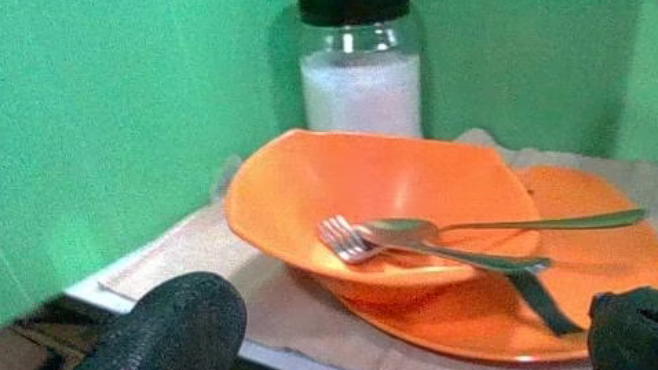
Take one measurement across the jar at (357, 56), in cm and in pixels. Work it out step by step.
True size ≈ 10.1 cm
Opposite edges: (300, 58), (418, 54)
Apparent size = √((418 - 300)² + (58 - 54)²) = 118 px
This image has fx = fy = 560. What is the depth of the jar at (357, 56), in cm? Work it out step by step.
Distance = focal length × true size / apparent size = 560 × 10.1 / 118 = 47.9 cm
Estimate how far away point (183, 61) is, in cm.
41.9
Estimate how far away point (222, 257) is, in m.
0.397
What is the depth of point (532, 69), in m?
0.483
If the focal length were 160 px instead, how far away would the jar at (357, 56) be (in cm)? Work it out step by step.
Distance = focal length × true size / apparent size = 160 × 10.1 / 118 = 13.7 cm
